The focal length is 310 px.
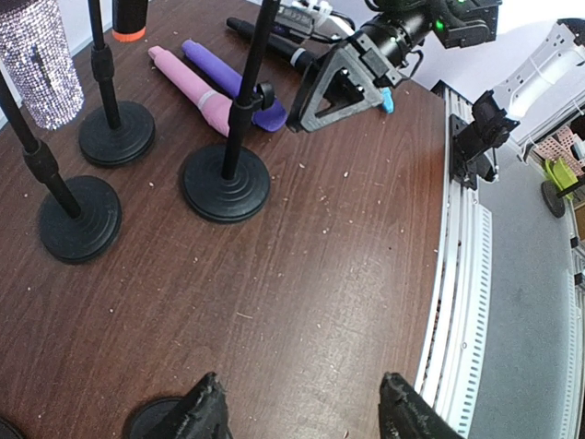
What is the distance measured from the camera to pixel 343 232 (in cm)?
40.9

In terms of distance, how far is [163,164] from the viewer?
1.229ft

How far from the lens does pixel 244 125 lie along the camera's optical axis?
27.9 cm

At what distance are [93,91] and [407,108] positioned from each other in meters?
0.576

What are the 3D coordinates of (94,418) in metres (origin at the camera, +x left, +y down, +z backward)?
(0.210, 0.205, -0.233)

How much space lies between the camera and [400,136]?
0.530 meters

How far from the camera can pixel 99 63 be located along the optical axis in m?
0.249

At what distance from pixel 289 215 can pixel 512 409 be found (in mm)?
499

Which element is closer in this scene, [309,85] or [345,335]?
[309,85]

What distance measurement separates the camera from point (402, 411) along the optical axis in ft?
0.223

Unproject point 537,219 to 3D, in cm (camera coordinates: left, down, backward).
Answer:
(-58.7, -0.4, -58.6)

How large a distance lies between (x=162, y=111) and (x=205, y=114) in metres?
0.075

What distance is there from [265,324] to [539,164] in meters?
0.890

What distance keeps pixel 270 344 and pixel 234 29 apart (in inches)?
22.00

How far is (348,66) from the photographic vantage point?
0.251 metres

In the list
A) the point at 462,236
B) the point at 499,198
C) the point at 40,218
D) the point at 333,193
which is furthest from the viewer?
the point at 499,198

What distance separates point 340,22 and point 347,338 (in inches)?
13.66

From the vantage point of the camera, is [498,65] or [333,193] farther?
[498,65]

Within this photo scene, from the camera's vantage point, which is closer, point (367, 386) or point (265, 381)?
point (265, 381)

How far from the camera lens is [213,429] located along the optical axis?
3.10 inches

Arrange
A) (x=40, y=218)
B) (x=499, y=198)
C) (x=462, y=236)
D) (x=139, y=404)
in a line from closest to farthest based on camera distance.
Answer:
1. (x=139, y=404)
2. (x=40, y=218)
3. (x=462, y=236)
4. (x=499, y=198)

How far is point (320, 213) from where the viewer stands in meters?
0.412

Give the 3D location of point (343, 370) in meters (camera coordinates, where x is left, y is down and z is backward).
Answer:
(-0.059, 0.177, -0.334)
